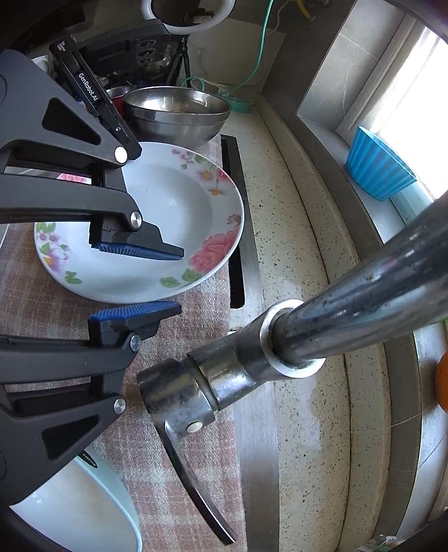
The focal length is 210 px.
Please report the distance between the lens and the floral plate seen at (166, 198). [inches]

roughly 7 inches

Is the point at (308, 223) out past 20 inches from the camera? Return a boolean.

false

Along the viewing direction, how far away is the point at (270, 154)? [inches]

roughly 14 inches

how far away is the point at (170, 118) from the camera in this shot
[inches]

roughly 7 inches

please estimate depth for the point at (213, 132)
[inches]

roughly 9 inches

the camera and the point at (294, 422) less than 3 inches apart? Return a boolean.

false

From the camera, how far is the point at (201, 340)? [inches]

roughly 6 inches

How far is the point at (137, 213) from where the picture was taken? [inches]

roughly 3 inches

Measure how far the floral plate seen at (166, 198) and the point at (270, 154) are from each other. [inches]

roughly 11 inches

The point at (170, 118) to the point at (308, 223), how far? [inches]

roughly 9 inches

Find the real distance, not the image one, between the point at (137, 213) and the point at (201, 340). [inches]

roughly 4 inches

